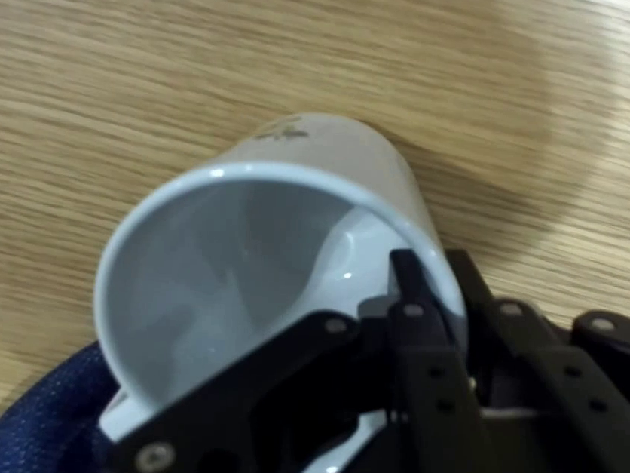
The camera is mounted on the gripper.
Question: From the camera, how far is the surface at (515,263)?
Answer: Maybe 221 mm.

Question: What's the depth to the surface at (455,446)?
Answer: I'd say 78 mm.

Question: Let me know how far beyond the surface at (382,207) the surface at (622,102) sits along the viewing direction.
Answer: Estimated 70 mm.

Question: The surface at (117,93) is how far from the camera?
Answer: Somewhere near 208 mm.

